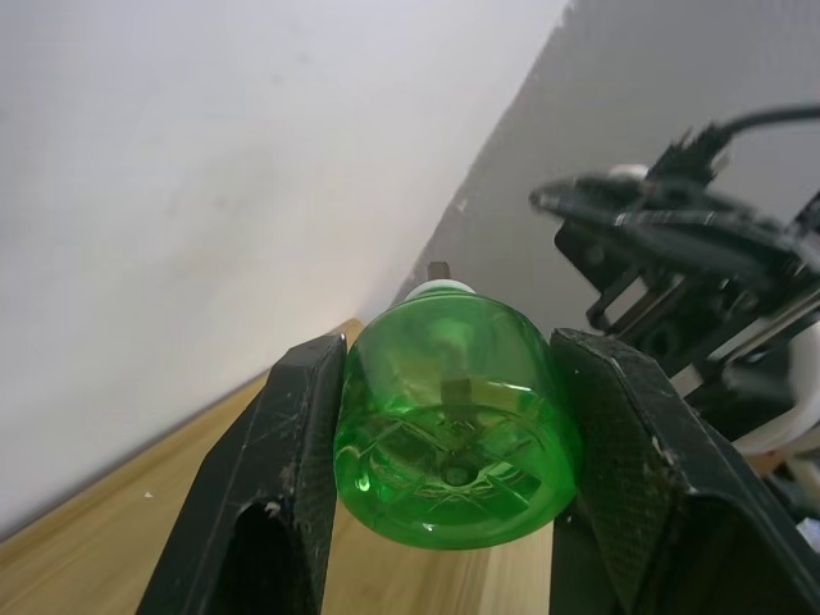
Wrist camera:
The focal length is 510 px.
Looking at the green translucent liquid bottle, how wide is it?
Options: 2.2 cm | 1.3 cm | 3.9 cm | 0.8 cm
3.9 cm
